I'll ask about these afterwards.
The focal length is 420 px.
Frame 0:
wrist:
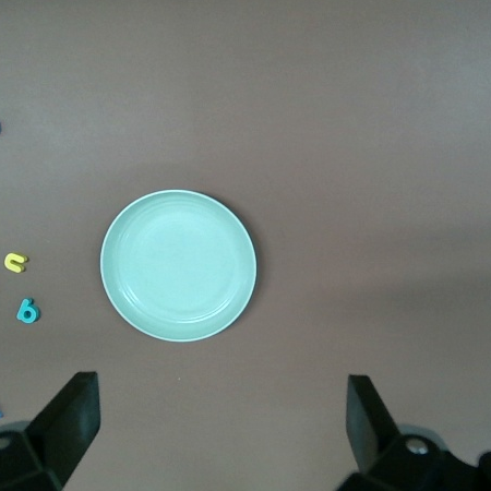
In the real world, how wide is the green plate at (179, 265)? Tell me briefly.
The green plate at (179, 265) is approximately 20.0 cm in width.
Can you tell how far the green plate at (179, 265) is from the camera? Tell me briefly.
The green plate at (179, 265) lies at roughly 55.7 cm from the camera.
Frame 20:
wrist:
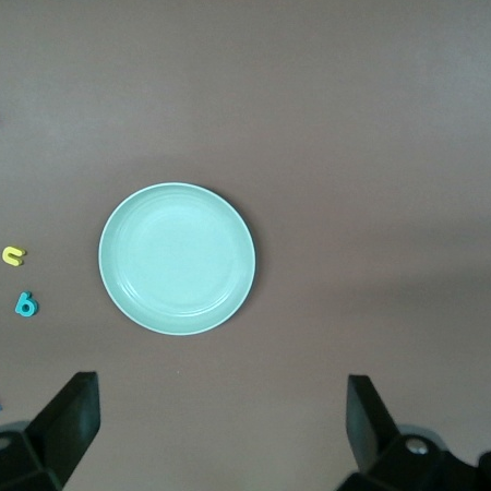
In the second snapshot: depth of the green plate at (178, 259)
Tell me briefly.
The green plate at (178, 259) has a depth from the camera of 55.5 cm.
